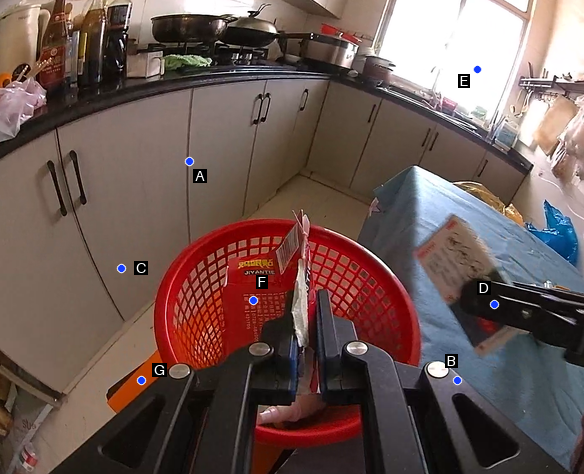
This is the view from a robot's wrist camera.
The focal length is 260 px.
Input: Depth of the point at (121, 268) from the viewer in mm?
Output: I'd say 640 mm.
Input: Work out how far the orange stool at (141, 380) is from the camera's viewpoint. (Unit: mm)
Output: Roughly 251 mm.
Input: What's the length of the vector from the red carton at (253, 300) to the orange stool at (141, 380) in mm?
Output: 263 mm or so.
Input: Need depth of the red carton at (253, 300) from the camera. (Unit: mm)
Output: Looks like 125 mm.
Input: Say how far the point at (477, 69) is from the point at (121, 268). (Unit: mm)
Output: About 2503 mm.
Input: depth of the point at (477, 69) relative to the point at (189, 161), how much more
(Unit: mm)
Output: The point at (477, 69) is 588 mm farther back.
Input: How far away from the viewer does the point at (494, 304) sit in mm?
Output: 91 mm or so.
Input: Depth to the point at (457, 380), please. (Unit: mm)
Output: Its depth is about 56 mm.
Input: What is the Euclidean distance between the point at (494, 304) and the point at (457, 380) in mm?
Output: About 59 mm, straight-line.
